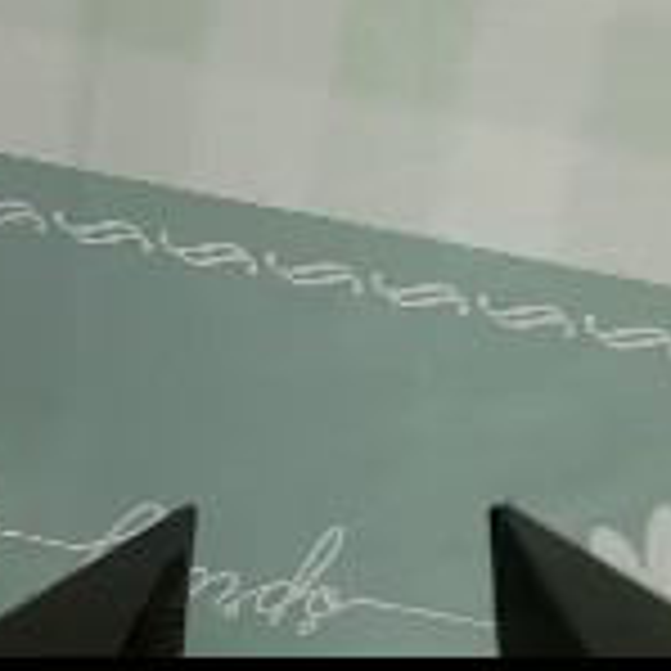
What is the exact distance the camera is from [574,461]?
35.8cm

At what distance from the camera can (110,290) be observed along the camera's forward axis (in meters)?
0.352

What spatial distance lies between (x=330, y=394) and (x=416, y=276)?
0.167 feet

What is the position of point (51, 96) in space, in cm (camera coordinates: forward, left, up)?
(33.2, 9.1, 7.7)

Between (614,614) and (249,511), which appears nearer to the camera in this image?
(614,614)

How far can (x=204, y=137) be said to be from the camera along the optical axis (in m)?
0.334

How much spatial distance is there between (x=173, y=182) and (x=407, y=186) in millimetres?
77

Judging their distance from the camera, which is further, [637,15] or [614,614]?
[637,15]

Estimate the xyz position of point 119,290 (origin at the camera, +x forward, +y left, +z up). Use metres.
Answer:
(0.351, 0.074, 0.015)

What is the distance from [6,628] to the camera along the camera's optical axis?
0.138 m

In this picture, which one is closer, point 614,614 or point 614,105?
point 614,614

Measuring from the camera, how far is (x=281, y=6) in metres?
0.319

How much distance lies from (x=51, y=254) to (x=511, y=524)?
0.712 ft

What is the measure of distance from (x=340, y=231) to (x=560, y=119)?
3.10 inches

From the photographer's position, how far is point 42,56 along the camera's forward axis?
328mm

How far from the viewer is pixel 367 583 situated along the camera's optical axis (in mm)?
376

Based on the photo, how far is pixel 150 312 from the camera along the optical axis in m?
0.353

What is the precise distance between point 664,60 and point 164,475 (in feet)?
0.712

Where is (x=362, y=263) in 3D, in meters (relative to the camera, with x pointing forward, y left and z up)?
(0.344, -0.009, 0.024)

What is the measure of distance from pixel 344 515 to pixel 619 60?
0.586 feet

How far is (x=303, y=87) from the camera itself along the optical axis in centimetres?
32.7
